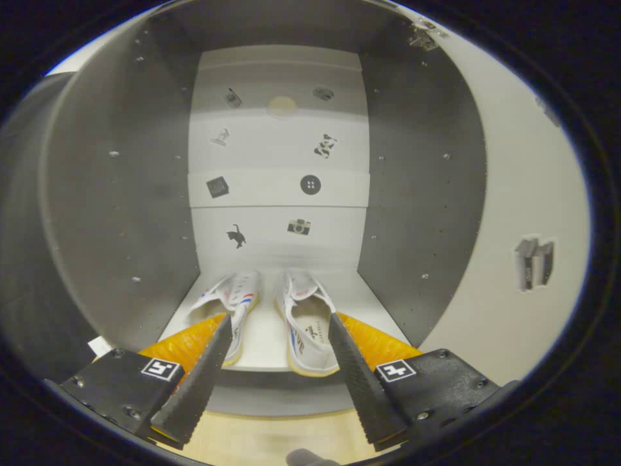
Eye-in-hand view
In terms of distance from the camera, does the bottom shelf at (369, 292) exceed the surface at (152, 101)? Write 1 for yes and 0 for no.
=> 1
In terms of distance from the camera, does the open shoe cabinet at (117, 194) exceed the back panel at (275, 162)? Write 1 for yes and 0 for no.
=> 0
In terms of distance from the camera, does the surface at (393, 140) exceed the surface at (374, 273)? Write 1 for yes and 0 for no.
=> 0
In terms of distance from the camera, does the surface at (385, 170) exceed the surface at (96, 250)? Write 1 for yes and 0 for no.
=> 1
